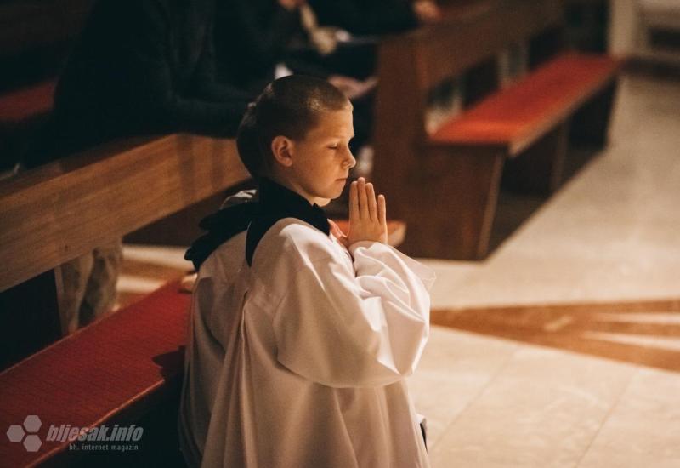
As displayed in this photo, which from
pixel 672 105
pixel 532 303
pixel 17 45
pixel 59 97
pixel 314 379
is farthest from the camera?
pixel 672 105

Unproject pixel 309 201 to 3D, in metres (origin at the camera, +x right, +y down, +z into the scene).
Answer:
(-0.07, -0.07, 4.61)

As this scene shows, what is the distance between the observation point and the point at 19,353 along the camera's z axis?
586cm

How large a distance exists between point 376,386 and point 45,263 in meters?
1.14

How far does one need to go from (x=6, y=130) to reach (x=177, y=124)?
3282 millimetres

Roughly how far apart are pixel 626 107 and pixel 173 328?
1006cm

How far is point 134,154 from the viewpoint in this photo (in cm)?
592

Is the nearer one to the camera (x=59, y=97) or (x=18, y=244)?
(x=18, y=244)

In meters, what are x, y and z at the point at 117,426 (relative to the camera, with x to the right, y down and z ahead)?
(-0.51, 0.44, 4.84)

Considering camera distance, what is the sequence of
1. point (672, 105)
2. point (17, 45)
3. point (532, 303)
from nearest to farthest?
point (532, 303) → point (17, 45) → point (672, 105)

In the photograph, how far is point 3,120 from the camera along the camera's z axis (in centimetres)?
945

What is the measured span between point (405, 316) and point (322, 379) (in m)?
0.21

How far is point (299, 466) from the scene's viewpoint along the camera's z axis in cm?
452

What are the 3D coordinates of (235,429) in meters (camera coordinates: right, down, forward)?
(-0.22, 0.42, 4.49)

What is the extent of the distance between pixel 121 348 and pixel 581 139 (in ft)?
27.1

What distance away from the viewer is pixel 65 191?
17.4 feet

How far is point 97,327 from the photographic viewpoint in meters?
5.62

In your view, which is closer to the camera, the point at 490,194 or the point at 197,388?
the point at 197,388

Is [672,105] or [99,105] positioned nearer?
[99,105]

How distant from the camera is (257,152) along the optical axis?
15.1ft

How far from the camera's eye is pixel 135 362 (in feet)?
17.0

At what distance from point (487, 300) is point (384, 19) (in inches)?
154

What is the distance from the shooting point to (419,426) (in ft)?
15.8
